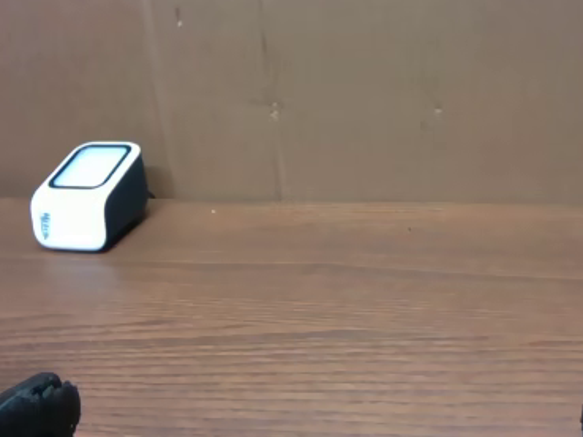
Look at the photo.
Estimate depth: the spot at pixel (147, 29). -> about 62 centimeters
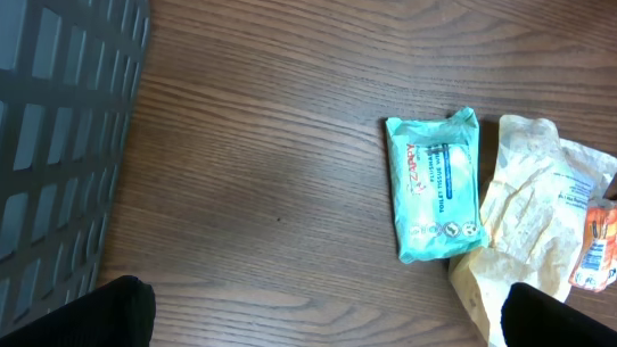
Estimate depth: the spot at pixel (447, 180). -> about 30 centimeters
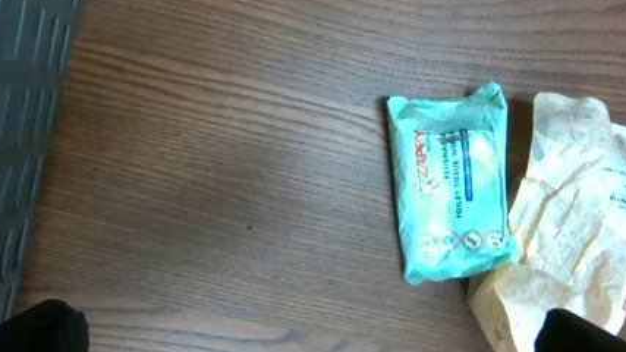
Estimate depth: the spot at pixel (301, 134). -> about 32 centimeters
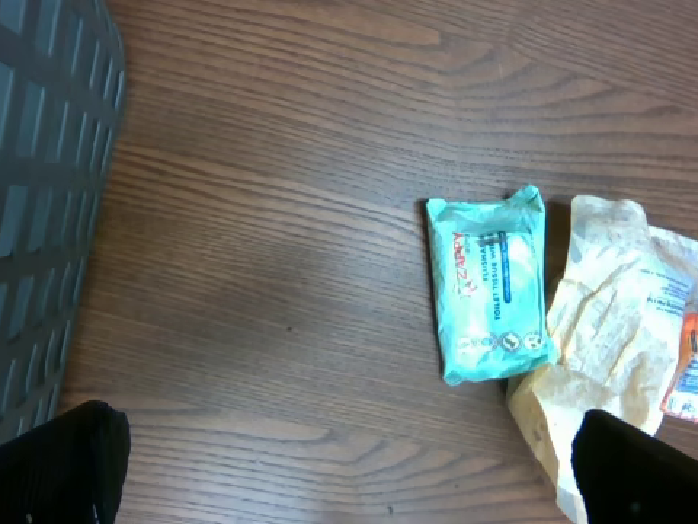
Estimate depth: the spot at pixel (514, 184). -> about 33 centimeters
